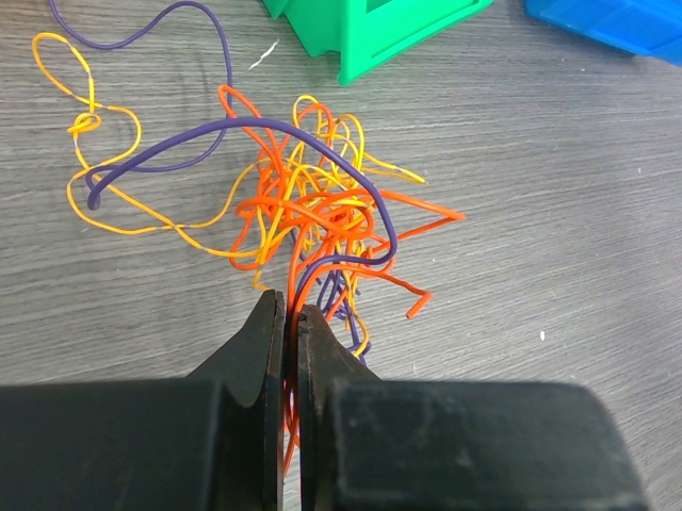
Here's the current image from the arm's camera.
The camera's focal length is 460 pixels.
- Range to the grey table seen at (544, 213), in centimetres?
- Around 32.2 cm.
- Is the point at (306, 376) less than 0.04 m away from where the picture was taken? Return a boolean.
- False
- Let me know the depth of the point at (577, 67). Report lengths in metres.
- Around 0.359 m.
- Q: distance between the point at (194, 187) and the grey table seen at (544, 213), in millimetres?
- Around 233 mm.
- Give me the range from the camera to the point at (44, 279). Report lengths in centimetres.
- Around 17.8 cm.
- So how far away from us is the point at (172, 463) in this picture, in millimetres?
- Around 33 mm.
